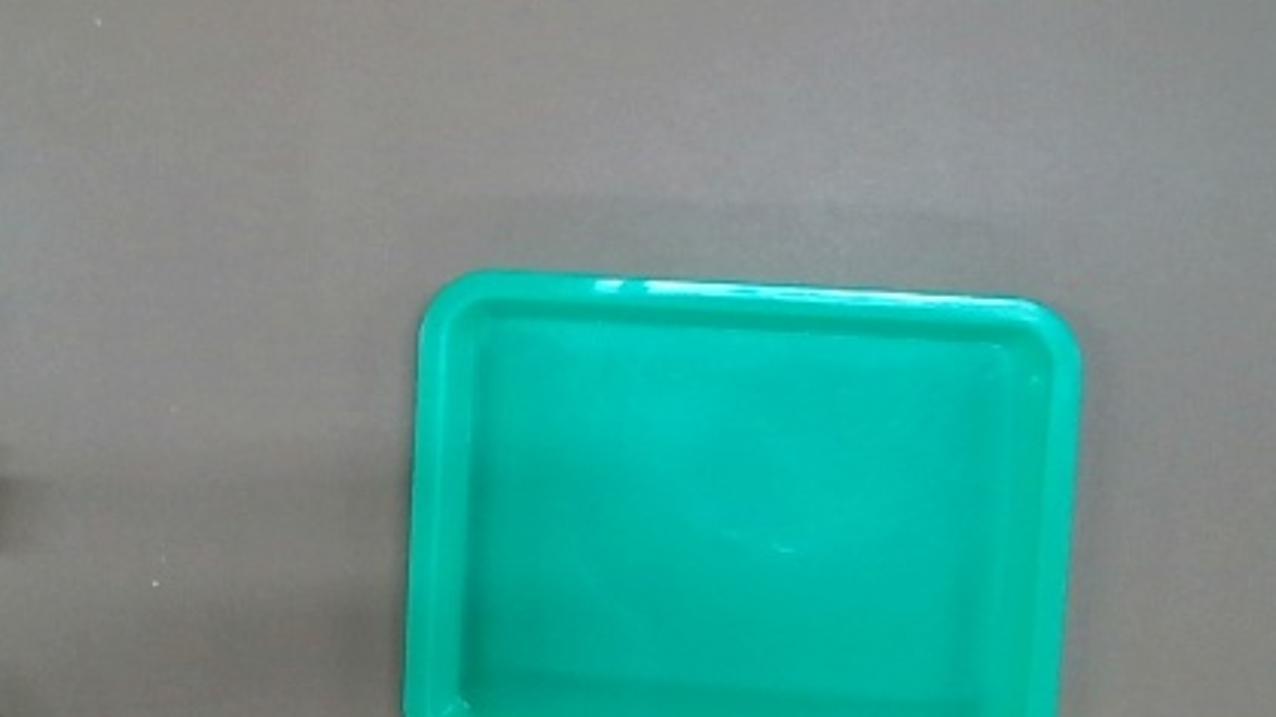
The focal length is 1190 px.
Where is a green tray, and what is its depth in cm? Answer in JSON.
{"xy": [737, 538], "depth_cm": 62.6}
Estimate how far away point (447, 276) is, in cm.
62.9
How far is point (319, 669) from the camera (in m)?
0.646
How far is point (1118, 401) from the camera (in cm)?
60.7
